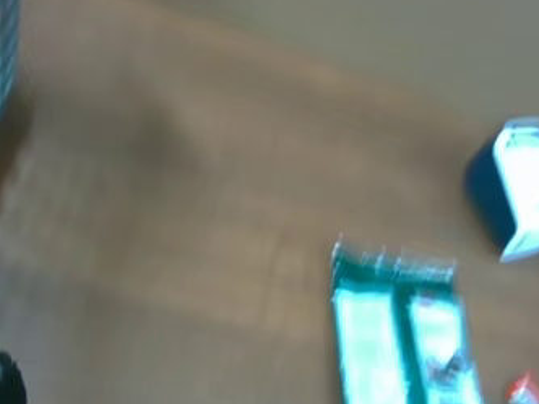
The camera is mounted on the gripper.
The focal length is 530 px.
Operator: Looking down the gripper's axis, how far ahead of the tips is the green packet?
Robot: 0.248m
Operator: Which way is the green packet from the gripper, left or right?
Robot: Right
